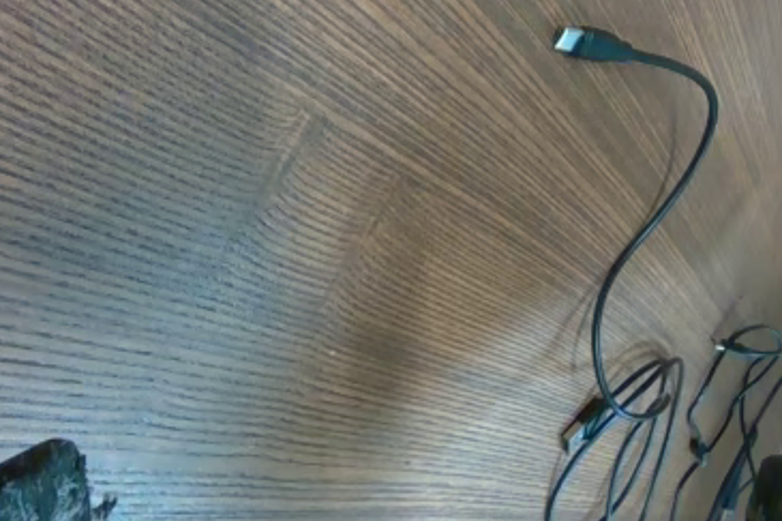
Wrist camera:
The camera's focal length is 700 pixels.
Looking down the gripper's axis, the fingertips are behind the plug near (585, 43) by 0.157 m.
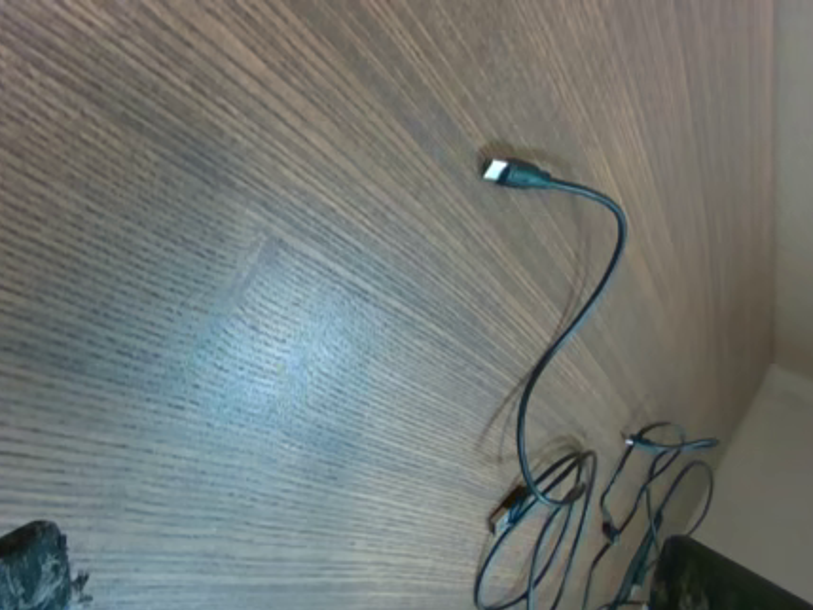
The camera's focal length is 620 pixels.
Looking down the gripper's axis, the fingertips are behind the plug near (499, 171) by 0.153 m.
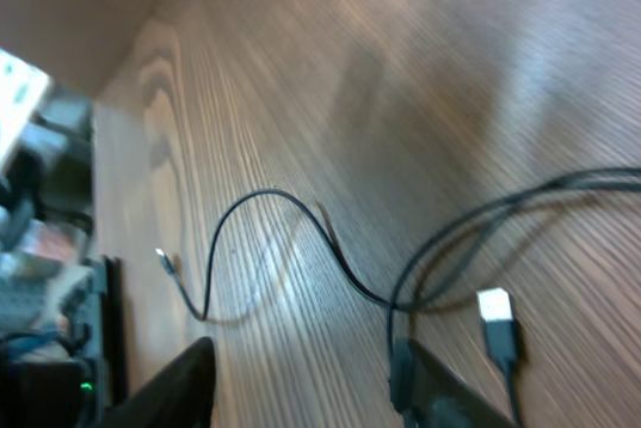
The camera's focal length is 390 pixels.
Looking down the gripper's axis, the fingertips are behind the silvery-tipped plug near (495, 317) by 0.066 m.
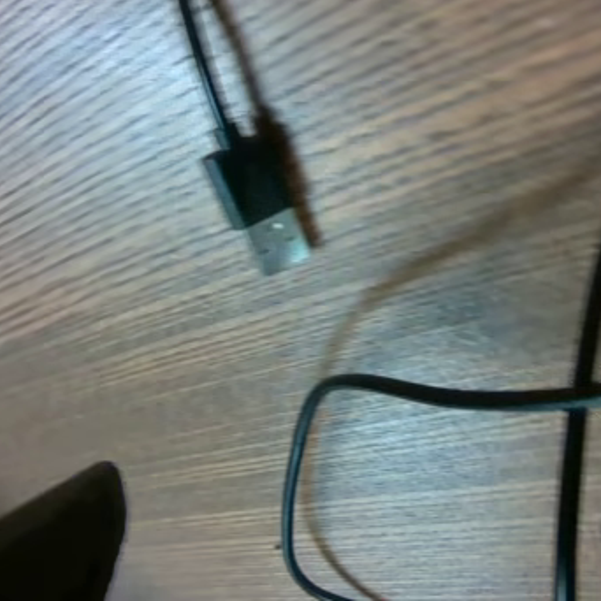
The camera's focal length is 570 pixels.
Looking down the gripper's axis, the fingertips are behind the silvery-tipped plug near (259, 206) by 0.042 m.
